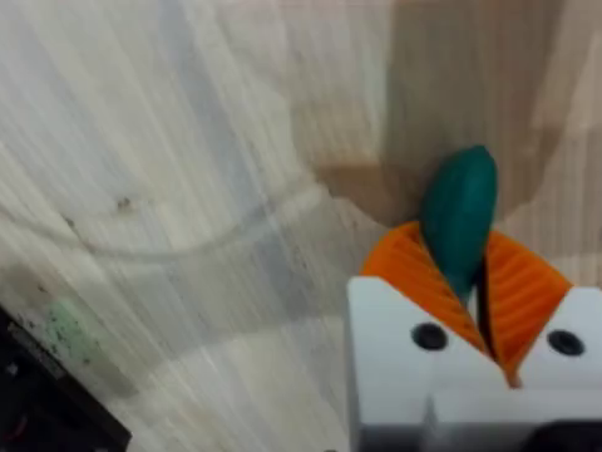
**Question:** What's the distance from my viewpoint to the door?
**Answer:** No door visible

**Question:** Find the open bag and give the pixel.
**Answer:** Not in view

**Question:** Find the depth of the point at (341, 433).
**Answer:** 297 mm

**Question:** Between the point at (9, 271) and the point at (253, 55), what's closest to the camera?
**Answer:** The point at (253, 55)

